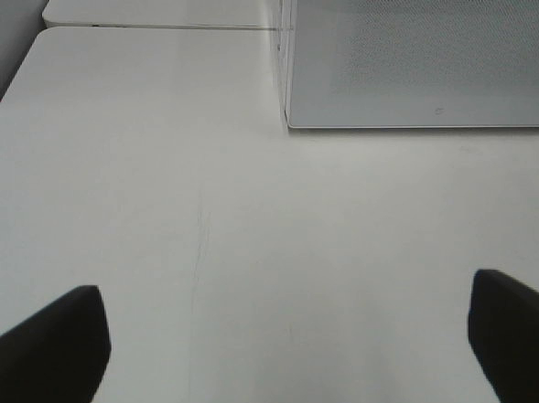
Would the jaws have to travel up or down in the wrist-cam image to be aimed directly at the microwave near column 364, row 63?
Up from the camera's view.
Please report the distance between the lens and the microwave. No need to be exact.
I'd say 48 centimetres.
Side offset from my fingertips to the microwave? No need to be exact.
8 centimetres right or so.
